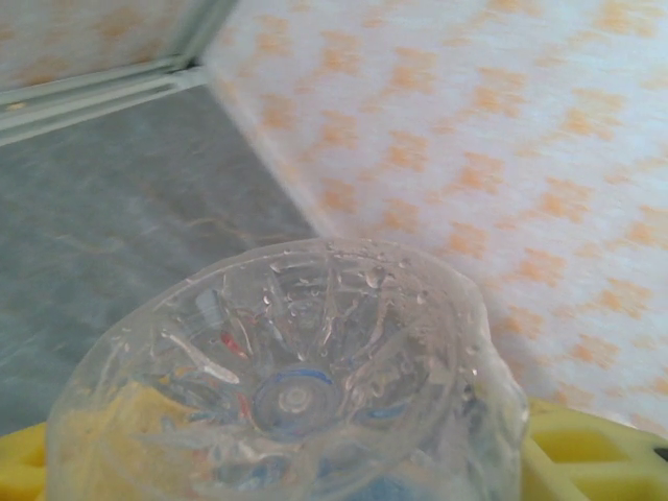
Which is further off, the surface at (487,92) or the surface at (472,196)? The surface at (472,196)
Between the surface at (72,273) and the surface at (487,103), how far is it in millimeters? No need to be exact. 446 mm
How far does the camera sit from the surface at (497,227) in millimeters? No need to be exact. 509 mm
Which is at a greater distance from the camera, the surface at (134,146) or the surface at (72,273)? The surface at (134,146)
